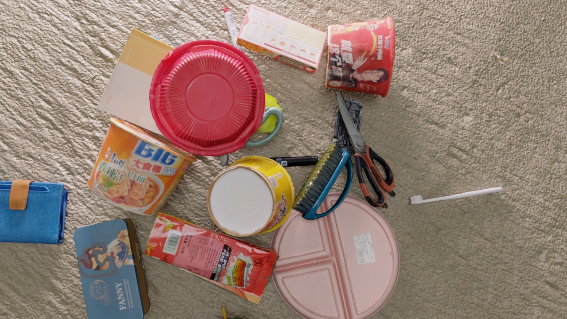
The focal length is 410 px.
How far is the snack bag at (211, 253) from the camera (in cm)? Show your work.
Edges: (150, 231), (268, 278)
Real span across the line of sight ≈ 20.8 cm
Apparent span = √((268 - 150)² + (278 - 231)²) = 127 px
Depth = focal length × real span / apparent span = 410 × 20.8 / 127 = 67.1 cm
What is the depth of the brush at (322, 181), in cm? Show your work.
Edges: (348, 151), (306, 219)
Real span across the line of sight ≈ 13.6 cm
Apparent span = √((348 - 306)² + (219 - 151)²) = 80 px
Depth = focal length × real span / apparent span = 410 × 13.6 / 80 = 69.7 cm
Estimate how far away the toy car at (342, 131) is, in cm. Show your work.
Edges: (351, 99), (344, 149)
Real span across the line of sight ≈ 9.3 cm
Apparent span = √((351 - 344)² + (149 - 99)²) = 50 px
Depth = focal length × real span / apparent span = 410 × 9.3 / 50 = 76.3 cm
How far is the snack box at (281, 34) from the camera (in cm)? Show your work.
Edges: (242, 23), (322, 54)
Real span across the line of sight ≈ 15.9 cm
Apparent span = √((322 - 242)² + (54 - 23)²) = 86 px
Depth = focal length × real span / apparent span = 410 × 15.9 / 86 = 75.8 cm
